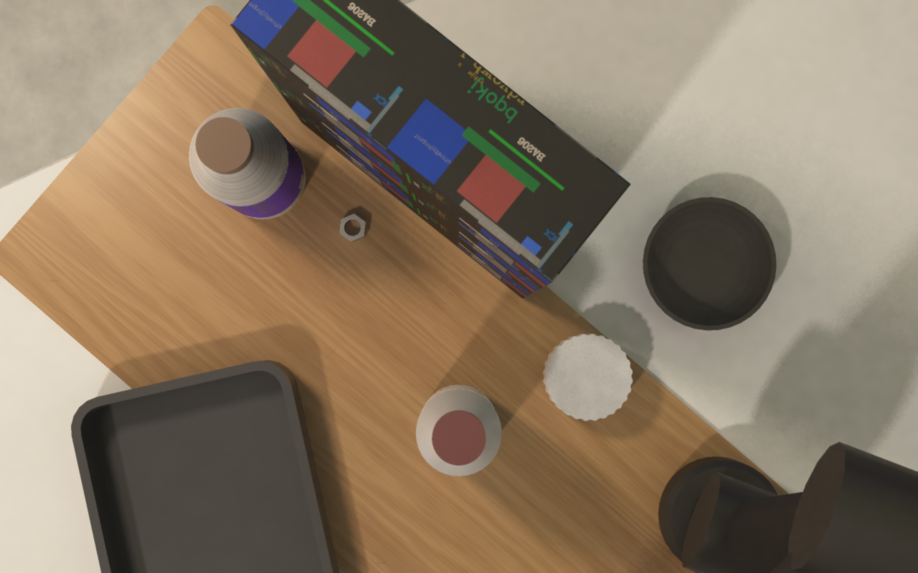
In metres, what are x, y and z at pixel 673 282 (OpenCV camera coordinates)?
(0.140, -0.003, 0.959)

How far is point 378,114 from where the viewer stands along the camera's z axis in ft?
2.151

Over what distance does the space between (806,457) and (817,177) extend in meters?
0.183

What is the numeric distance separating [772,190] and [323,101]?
400 millimetres

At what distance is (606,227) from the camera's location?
37.98 inches

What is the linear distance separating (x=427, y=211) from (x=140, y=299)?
0.224 meters

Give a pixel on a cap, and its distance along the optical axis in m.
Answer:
[587, 377], 0.930 m

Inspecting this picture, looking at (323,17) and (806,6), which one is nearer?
(323,17)

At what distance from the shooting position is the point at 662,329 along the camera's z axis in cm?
96.3

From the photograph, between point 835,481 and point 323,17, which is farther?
point 323,17

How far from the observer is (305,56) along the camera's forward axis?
656 millimetres

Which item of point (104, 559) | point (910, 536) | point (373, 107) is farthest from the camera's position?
point (104, 559)

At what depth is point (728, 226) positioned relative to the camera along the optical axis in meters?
0.957

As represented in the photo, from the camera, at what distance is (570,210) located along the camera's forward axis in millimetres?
654

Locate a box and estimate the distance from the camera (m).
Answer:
(435, 131), 0.655 m

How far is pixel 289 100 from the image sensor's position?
84.4cm

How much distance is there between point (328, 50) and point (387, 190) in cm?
30.3

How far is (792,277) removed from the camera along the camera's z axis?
964mm

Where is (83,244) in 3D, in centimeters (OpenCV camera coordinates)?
(-24.5, -2.7, 96.1)
